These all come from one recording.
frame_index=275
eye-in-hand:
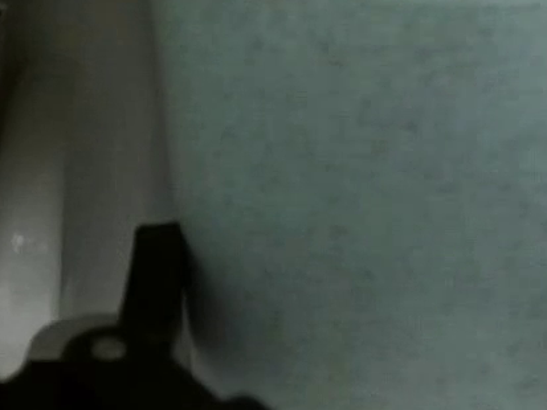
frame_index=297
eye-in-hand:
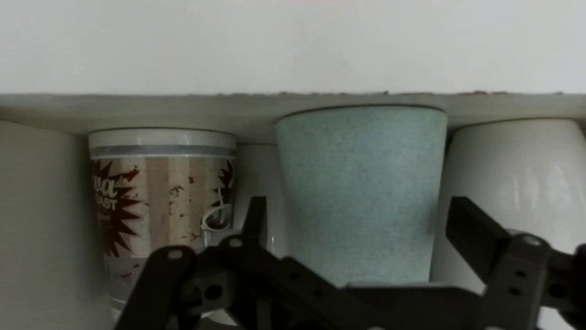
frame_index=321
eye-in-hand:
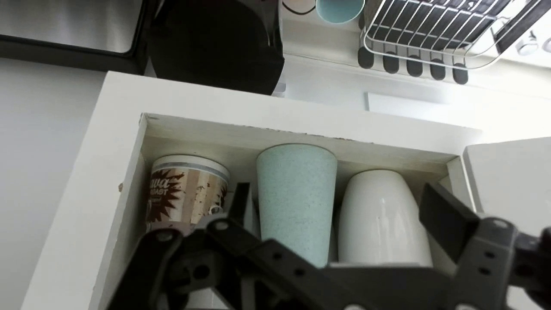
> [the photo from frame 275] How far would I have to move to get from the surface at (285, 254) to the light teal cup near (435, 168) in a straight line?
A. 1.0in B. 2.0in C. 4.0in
A.
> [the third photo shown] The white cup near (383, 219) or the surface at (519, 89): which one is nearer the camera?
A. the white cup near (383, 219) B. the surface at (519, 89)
A.
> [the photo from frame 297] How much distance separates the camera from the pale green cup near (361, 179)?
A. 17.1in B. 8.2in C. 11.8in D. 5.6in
D.
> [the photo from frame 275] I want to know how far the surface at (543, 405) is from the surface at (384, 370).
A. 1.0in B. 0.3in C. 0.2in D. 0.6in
A.
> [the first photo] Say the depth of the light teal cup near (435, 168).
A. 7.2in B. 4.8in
B.
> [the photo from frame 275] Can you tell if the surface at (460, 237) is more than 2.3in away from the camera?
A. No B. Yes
B.
